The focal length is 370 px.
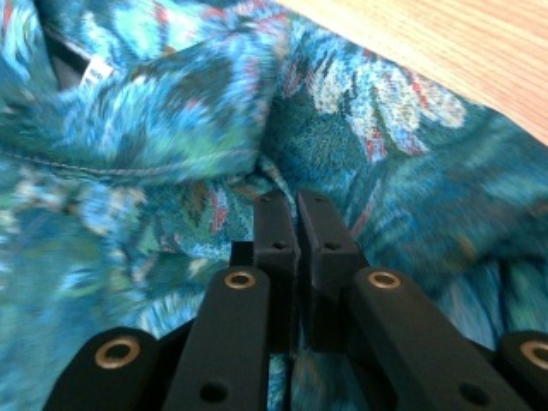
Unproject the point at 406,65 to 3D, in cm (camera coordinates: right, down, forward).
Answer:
(4.6, -4.9, 13.3)

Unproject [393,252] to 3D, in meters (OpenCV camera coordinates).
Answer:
(0.033, 0.013, 0.106)

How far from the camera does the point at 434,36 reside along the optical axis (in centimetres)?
14.3

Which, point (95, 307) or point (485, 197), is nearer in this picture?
point (485, 197)

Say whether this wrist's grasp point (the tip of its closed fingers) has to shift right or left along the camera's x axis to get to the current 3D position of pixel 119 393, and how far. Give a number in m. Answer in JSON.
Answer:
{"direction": "left", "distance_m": 0.023}

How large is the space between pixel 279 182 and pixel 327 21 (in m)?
0.076

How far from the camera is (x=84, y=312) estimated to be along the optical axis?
136 millimetres

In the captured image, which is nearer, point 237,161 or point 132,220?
point 237,161

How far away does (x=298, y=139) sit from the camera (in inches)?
5.24

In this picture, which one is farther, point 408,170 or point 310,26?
point 310,26

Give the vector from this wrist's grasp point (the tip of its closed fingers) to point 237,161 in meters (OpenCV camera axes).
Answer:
(-0.015, -0.023, 0.011)

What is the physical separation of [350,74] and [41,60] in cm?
14.4

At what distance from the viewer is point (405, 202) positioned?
110 mm

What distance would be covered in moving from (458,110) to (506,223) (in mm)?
38

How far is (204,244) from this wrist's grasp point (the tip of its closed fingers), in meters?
0.031

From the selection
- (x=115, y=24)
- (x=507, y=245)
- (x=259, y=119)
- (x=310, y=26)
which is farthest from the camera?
(x=115, y=24)

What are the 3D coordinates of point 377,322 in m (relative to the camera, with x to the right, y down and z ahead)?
(0.017, 0.019, 0.061)

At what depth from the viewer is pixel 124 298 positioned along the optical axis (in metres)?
0.133

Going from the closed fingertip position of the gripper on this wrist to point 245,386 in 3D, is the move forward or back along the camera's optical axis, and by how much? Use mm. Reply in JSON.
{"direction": "back", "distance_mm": 65}

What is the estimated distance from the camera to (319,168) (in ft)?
0.425

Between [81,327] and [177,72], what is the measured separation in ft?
0.331

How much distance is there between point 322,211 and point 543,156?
60mm

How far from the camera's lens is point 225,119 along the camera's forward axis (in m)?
0.123

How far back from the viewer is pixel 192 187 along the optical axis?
13.5cm

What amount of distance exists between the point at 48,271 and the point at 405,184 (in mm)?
143

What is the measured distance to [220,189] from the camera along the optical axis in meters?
0.131

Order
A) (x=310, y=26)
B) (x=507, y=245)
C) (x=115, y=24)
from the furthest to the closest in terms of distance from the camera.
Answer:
(x=115, y=24) > (x=310, y=26) > (x=507, y=245)
